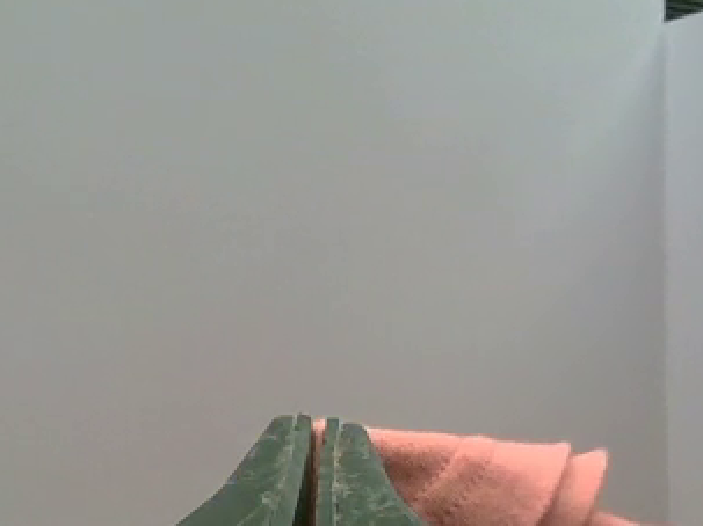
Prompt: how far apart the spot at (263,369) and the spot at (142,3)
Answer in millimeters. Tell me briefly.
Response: Measured point to point, the spot at (263,369) and the spot at (142,3) are 316 millimeters apart.

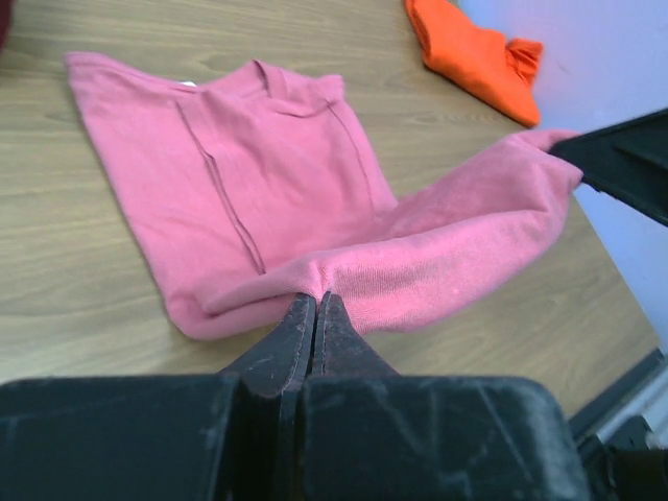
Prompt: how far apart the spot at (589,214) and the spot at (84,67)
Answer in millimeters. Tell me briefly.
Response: Measured point to point, the spot at (589,214) and the spot at (84,67) are 708 millimeters apart.

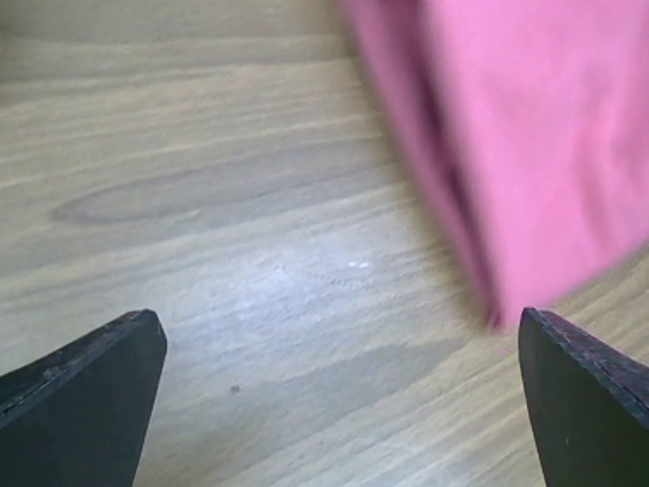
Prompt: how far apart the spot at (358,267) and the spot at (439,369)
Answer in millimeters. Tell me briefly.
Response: Measured point to point, the spot at (358,267) and the spot at (439,369) are 49 millimeters apart.

